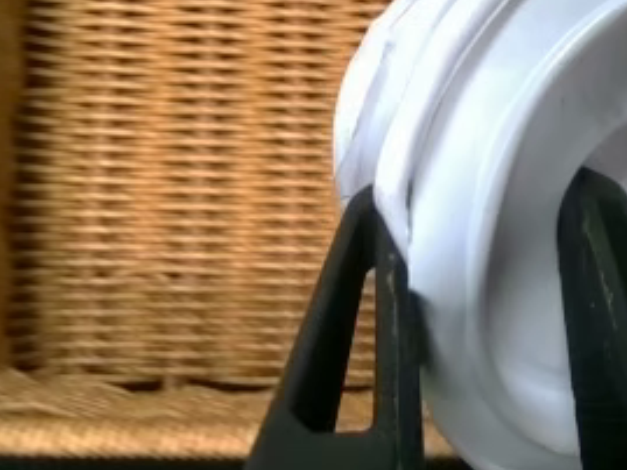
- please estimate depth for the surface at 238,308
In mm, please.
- 243 mm
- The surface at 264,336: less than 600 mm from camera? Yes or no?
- yes
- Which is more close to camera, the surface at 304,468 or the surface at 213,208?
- the surface at 304,468
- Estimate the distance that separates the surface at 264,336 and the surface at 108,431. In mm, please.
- 68 mm
